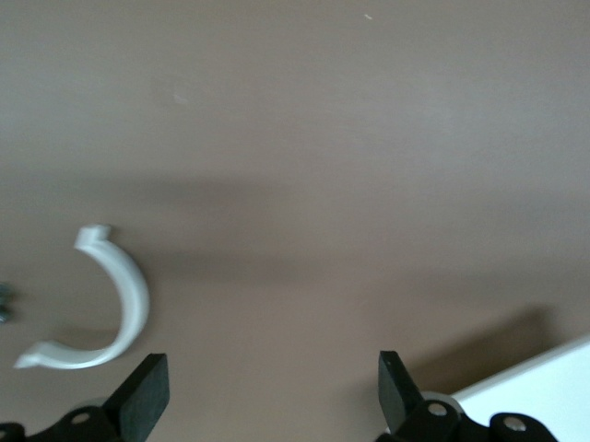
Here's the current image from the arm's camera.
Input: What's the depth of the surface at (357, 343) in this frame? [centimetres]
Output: 43.3
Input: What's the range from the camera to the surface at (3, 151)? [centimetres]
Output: 38.5
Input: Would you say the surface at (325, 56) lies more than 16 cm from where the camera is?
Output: yes
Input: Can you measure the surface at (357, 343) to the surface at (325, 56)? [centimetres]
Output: 32.7
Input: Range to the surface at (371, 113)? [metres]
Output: 0.375
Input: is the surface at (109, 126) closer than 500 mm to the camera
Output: yes
